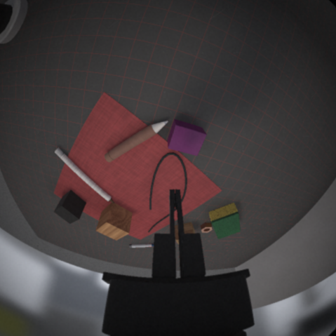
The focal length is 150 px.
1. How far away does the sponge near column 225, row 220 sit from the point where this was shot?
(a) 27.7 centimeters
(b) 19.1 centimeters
a
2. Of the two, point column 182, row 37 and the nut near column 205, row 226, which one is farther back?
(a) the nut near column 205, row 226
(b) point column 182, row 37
a
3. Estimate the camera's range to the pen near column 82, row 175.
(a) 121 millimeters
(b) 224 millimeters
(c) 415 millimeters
b
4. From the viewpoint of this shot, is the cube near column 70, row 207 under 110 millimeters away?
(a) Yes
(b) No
b
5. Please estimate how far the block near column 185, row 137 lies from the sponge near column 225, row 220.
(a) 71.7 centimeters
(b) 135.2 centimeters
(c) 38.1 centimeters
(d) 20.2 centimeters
d
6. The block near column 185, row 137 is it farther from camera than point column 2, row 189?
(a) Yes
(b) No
b
